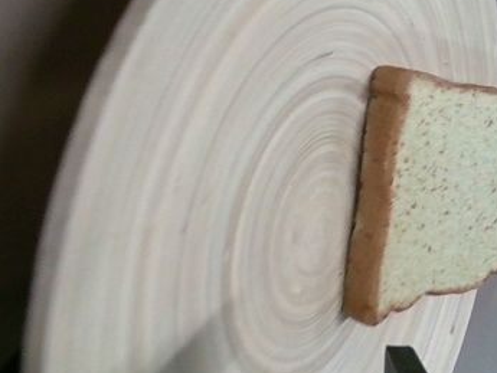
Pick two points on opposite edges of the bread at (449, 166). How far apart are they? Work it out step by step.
Actual size ≈ 10.3 cm
Edge pixels: (433, 292), (460, 84)
Apparent size = √((460 - 433)² + (292 - 84)²) = 210 px
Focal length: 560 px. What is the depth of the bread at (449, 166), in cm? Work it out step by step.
Distance = focal length × actual size / apparent size = 560 × 10.3 / 210 = 27.5 cm
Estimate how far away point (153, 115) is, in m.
0.124
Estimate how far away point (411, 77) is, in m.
0.240
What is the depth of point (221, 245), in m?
0.177
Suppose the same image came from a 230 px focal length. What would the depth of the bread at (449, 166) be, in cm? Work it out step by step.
Distance = focal length × actual size / apparent size = 230 × 10.3 / 210 = 11.3 cm
